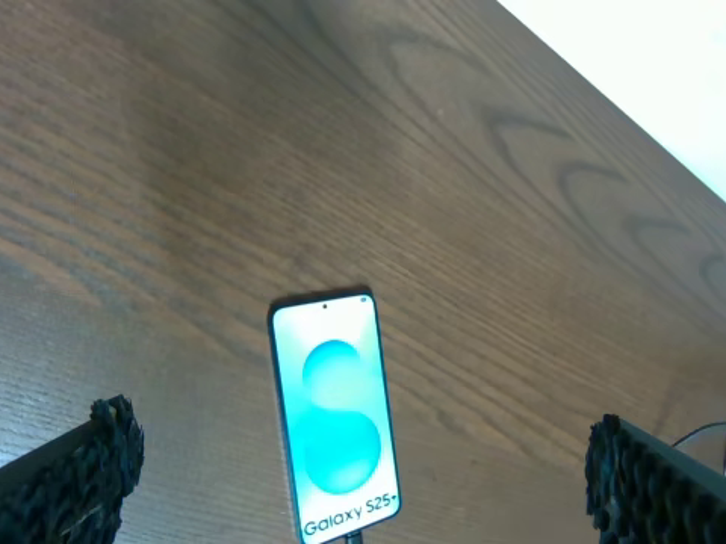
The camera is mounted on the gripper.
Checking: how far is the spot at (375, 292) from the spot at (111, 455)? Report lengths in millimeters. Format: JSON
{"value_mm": 265}
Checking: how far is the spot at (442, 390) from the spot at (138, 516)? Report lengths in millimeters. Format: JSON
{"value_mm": 216}
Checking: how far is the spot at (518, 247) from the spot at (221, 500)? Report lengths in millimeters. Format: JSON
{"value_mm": 295}
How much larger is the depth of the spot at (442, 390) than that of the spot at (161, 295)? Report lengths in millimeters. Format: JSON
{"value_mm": 88}
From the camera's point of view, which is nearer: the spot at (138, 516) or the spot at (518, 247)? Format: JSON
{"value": "spot at (138, 516)"}
